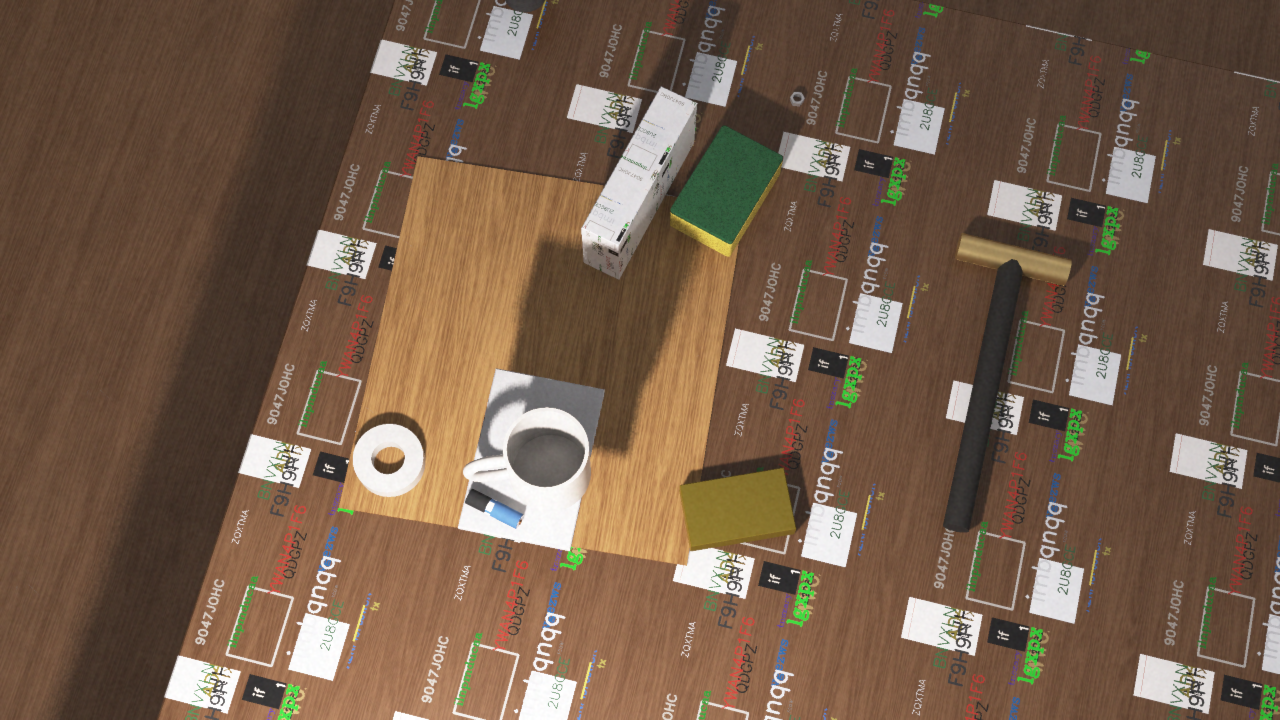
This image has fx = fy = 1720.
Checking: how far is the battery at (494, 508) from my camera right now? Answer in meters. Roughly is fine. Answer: 1.5 m.
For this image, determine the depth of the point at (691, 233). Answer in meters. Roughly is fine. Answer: 1.7 m.
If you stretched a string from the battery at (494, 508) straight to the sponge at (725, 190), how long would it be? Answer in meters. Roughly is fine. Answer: 0.4 m.
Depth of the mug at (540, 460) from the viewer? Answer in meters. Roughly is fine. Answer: 1.5 m.
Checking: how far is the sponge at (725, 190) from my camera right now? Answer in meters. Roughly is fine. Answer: 1.7 m.
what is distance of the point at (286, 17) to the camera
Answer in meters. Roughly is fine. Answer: 2.5 m.
